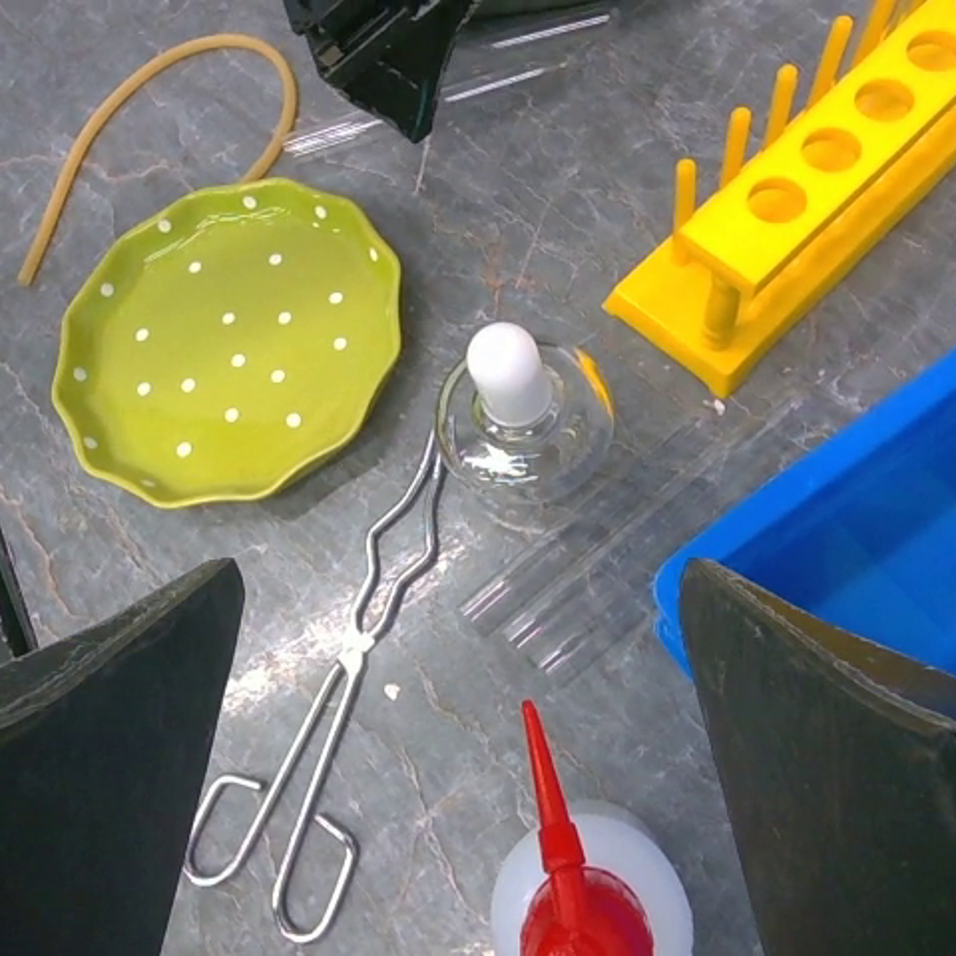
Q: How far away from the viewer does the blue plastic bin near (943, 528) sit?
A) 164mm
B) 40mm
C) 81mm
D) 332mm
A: D
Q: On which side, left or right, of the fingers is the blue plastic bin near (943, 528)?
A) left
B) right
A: B
